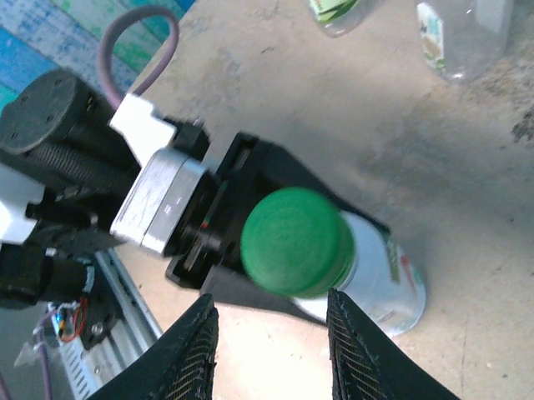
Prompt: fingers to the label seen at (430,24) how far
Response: 0.282 m.

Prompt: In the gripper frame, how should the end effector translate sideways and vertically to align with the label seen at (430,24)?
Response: Right by 0.131 m; up by 0.076 m.

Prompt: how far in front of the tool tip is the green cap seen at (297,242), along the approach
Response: 0.024 m.

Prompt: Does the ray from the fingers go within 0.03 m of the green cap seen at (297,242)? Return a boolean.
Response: True

